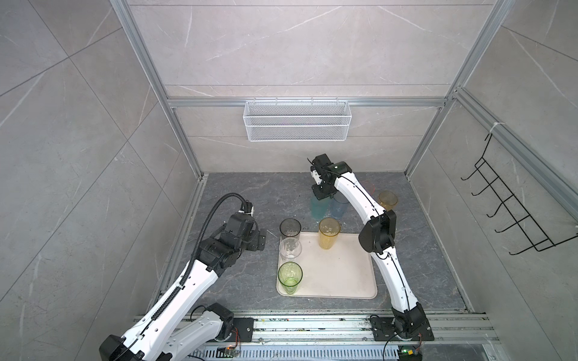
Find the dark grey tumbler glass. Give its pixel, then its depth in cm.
(289, 228), 85.8 cm
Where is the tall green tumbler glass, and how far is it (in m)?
(290, 277), 0.846 m
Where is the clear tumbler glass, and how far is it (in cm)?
(290, 248), 87.0 cm
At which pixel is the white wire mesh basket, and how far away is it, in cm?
(291, 125), 95.8 cm
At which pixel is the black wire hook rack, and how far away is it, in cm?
(527, 223), 65.0 cm
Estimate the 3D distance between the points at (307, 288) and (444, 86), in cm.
99.4
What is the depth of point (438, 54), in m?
0.824
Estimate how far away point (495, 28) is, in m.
0.739
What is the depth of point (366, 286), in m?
0.844
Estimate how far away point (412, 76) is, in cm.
88.1
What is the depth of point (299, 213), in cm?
106.2
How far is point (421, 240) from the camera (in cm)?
97.7
